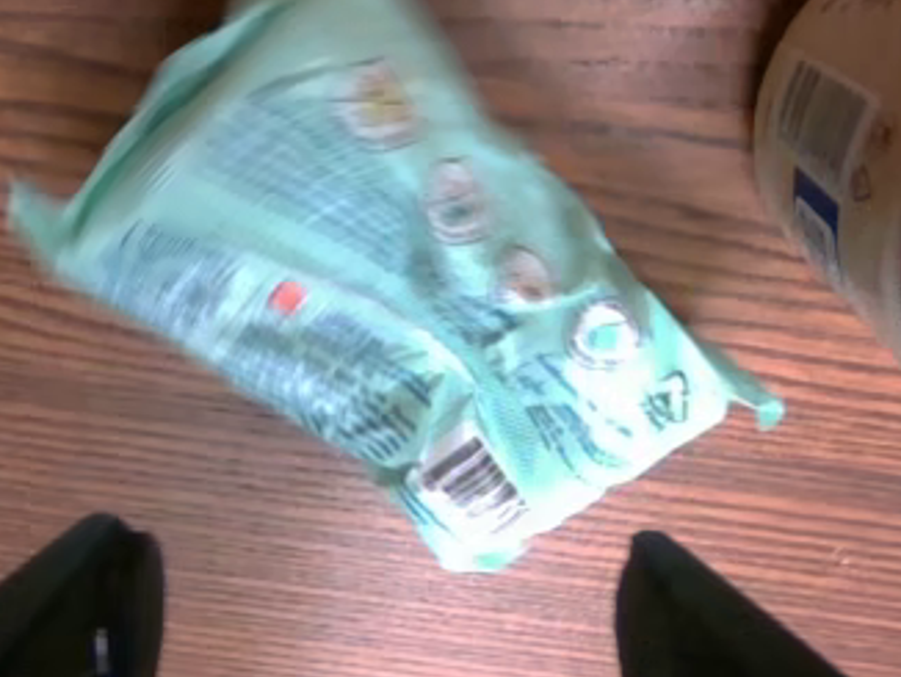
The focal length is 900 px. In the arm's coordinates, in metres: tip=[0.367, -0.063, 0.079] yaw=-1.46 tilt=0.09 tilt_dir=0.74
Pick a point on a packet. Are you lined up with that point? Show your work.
Packet: at (313, 219)
Going straight down, the gripper lands at: (396, 377)
Offset right in the image ≈ -0.013 m
Offset up in the image ≈ 0.023 m
Image right, in the arm's axes = (cos(yaw), sin(yaw)) = (cos(-1.46), sin(-1.46)) = (0.111, -0.994)
Image up, in the arm's axes = (-sin(yaw), cos(yaw)) = (0.994, 0.111)
Move = offset right · image right + offset up · image up = -0.013 · (0.111, -0.994) + 0.023 · (0.994, 0.111) = (0.021, 0.015) m
New position = tip + move = (0.367, -0.063) + (0.021, 0.015) = (0.388, -0.048) m
Length of the move = √(0.021² + 0.015²) = 0.026 m
Lined up (within 0.02 m)? 0.026 ≥ 0.02, so no
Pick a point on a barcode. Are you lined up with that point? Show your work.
Barcode: at (822, 114)
Going straight down, the gripper lands at: (396, 377)
Offset right in the image ≈ 0.060 m
Offset up in the image ≈ 0.038 m
Image right, in the arm's axes = (cos(yaw), sin(yaw)) = (cos(-1.46), sin(-1.46)) = (0.111, -0.994)
Image up, in the arm's axes = (-sin(yaw), cos(yaw)) = (0.994, 0.111)
Move = offset right · image right + offset up · image up = 0.060 · (0.111, -0.994) + 0.038 · (0.994, 0.111) = (0.044, -0.055) m
New position = tip + move = (0.367, -0.063) + (0.044, -0.055) = (0.411, -0.118) m
Length of the move = √(0.044² + (-0.055)²) = 0.070 m
Lined up (within 0.02 m)? 0.070 ≥ 0.02, so no
